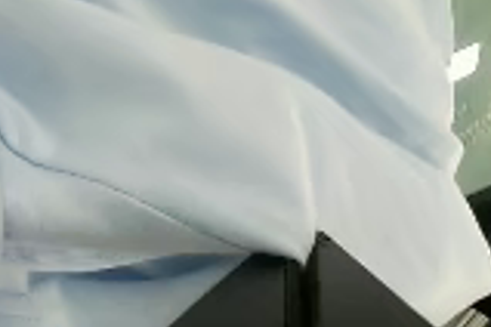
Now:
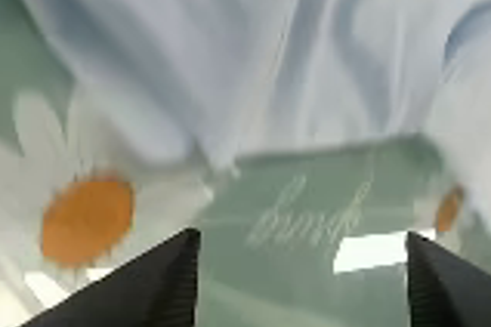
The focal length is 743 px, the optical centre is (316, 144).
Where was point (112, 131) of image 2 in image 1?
out of view
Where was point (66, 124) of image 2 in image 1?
out of view
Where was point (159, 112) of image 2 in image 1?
out of view
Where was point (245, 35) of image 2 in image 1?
out of view
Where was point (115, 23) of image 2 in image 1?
out of view
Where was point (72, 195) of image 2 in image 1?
out of view
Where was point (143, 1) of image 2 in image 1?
out of view
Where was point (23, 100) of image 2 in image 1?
out of view
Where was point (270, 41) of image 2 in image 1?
out of view
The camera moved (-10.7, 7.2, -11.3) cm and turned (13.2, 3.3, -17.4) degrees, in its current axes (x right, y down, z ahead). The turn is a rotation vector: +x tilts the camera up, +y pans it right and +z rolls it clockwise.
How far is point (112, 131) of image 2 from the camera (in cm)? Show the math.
In image 1: out of view, so can't triangulate
Estimated depth ≈ 25.9 cm
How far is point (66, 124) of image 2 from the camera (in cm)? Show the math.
In image 1: out of view, so can't triangulate
Estimated depth ≈ 24.3 cm
